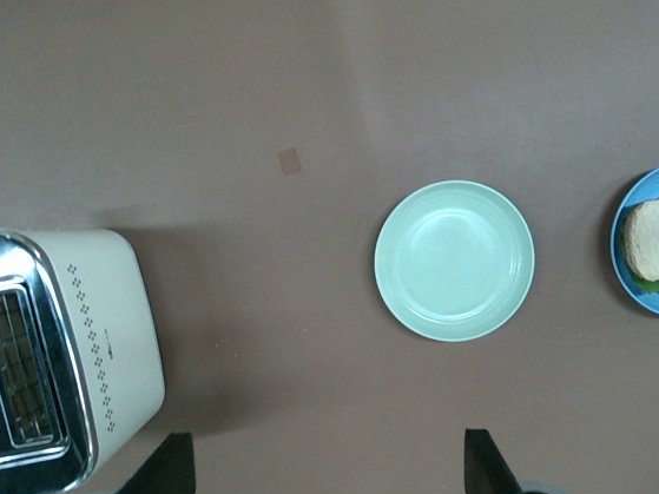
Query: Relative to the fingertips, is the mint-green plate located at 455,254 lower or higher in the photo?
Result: higher
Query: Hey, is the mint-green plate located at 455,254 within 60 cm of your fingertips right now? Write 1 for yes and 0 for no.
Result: 1
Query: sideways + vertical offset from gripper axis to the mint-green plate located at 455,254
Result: 13.0 cm to the right and 4.3 cm up
